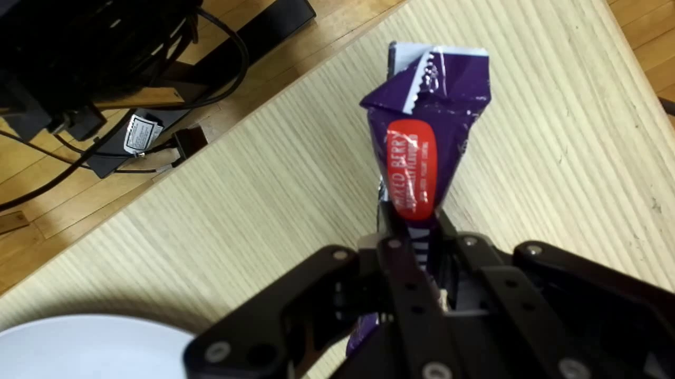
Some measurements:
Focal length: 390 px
point-to-point distance pixel column 510, row 294–the purple wrapped bar at column 453, row 100 - 2.7 inches
the purple wrapped bar at column 453, row 100 depth (from camera) - 5.2 inches
depth reading for pixel column 142, row 217 - 8.9 inches
pixel column 548, row 169 depth - 8.5 inches
measured depth of pixel column 322, row 130 - 8.5 inches
pixel column 510, row 294 depth estimate - 3.8 inches
pixel column 11, row 250 camera range - 41.8 inches
